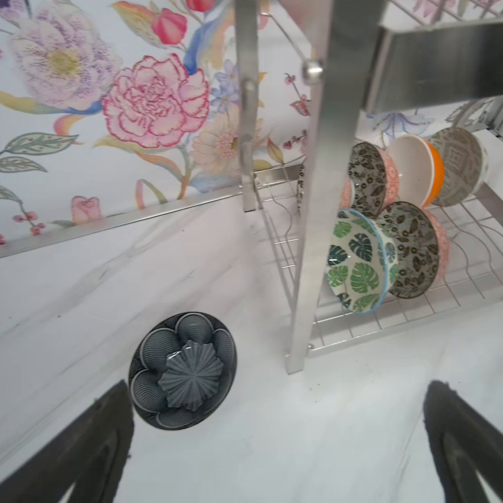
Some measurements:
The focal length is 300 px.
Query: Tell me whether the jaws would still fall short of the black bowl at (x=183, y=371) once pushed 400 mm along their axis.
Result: No
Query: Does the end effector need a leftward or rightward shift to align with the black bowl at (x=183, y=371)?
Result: left
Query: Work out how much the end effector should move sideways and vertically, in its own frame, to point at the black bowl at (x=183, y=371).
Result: Left by 115 mm, down by 213 mm
